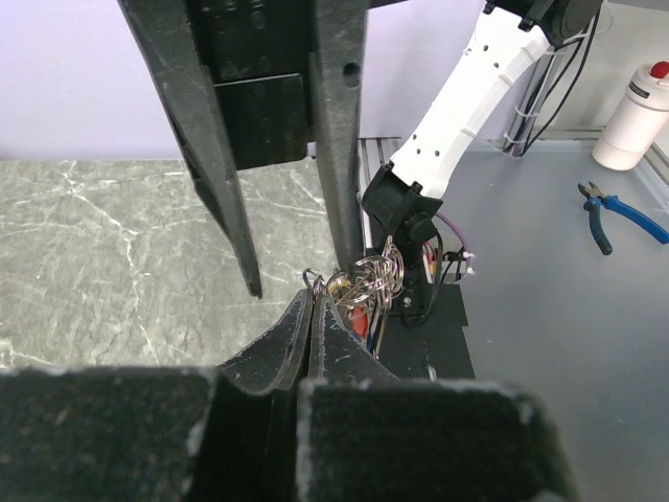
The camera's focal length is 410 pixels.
(1) What's the camera's distance to point column 210, row 155? (in meters) Use a full sentence.
Solution: In camera coordinates, point column 210, row 155 has a depth of 0.152m.
(2) How far is point column 516, row 141 located from point column 385, row 177? (in meters) Use a full sentence.
Solution: Going straight from point column 516, row 141 to point column 385, row 177 covers 0.393m.
(3) What's the length of the vector from point column 602, row 310 to point column 660, row 333? (in meters) Use a full sentence.
Solution: As the crow flies, point column 602, row 310 to point column 660, row 333 is 0.070m.
(4) Compute the depth of point column 385, row 177 in camera coordinates. (in meters) Use a full sentence.
Solution: From the look of it, point column 385, row 177 is 0.486m from the camera.
(5) Compare the depth of point column 602, row 310 and point column 259, row 139; which is closer to the camera? Use a full sentence.
Solution: Point column 602, row 310 and point column 259, row 139 differ in depth, and the closer of them is point column 259, row 139.
(6) Nearer to camera: point column 516, row 141, or point column 660, row 333? Use a full sentence.
Solution: Of point column 516, row 141 and point column 660, row 333, nearest the camera position is point column 660, row 333.
(7) What distance separates point column 112, row 290 from the camera? (in meters) Use a full sentence.
Solution: Point column 112, row 290 sits 0.560m from the camera.
